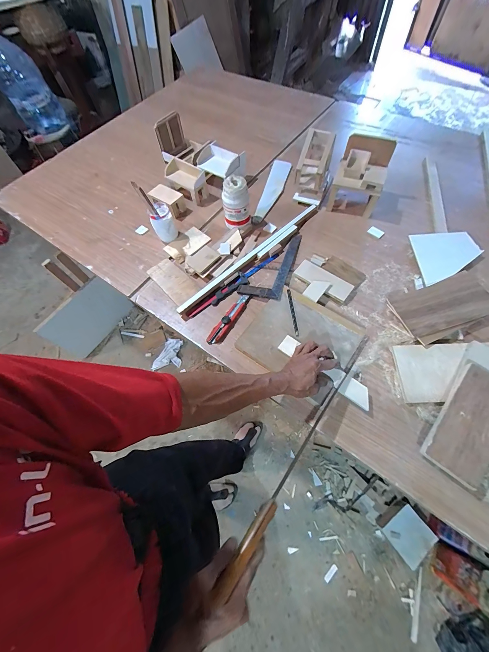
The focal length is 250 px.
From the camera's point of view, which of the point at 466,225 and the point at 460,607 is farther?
the point at 460,607

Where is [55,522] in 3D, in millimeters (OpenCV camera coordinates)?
(-139, 145, 186)

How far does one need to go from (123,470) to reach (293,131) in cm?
127.8

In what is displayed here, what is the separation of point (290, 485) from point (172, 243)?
1081mm

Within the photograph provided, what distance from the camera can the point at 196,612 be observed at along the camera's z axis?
323 mm

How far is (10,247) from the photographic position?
1.752 metres

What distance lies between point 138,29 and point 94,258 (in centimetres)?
200.9

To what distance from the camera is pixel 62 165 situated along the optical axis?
94.9cm

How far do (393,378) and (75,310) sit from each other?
1.409m

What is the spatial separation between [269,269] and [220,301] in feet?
0.549

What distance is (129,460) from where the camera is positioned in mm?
511

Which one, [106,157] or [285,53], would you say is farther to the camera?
[285,53]

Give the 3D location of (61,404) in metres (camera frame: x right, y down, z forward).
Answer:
(-0.150, 0.064, 0.206)

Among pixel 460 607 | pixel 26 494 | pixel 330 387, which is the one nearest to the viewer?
pixel 26 494

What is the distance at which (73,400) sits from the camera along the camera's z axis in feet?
0.699

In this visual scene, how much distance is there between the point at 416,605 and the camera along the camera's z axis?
91.5cm

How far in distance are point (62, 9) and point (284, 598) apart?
10.359 ft

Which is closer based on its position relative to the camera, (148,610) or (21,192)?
(148,610)

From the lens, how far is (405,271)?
663mm

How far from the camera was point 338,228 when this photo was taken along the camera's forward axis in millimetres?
752

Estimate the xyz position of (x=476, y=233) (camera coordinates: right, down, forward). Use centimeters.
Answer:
(64.9, -26.0, 70.4)

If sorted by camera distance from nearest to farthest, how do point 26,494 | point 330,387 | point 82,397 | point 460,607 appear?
point 26,494
point 82,397
point 330,387
point 460,607

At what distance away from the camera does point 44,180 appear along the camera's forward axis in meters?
0.932
